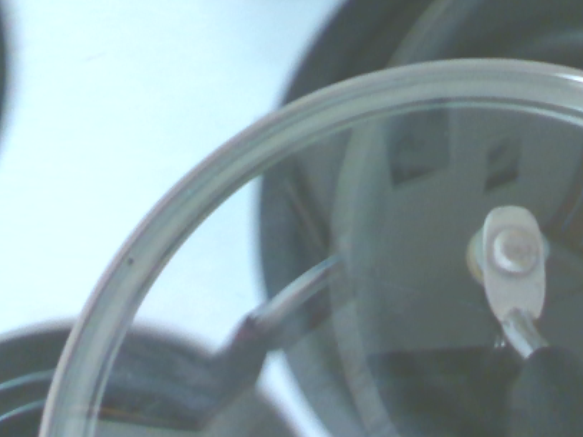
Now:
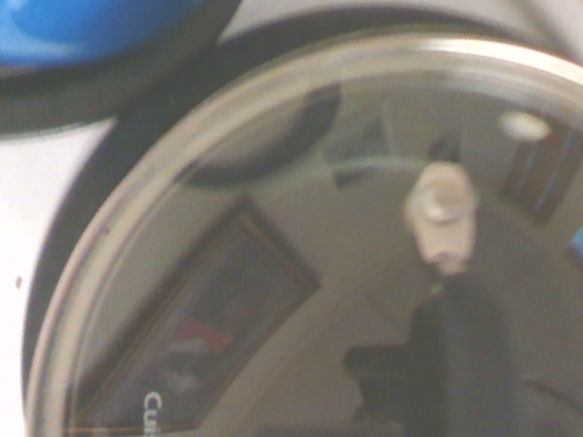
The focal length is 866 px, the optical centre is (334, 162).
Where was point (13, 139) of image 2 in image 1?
out of view
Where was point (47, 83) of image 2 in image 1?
out of view
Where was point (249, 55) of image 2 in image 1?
out of view
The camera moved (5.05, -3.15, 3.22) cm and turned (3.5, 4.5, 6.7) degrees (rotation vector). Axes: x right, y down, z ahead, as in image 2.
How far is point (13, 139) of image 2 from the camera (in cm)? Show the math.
Match in image 1: out of view, so can't triangulate
Estimated depth ≈ 29.3 cm
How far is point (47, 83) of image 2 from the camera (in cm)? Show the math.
Match in image 1: out of view, so can't triangulate
Estimated depth ≈ 28.9 cm
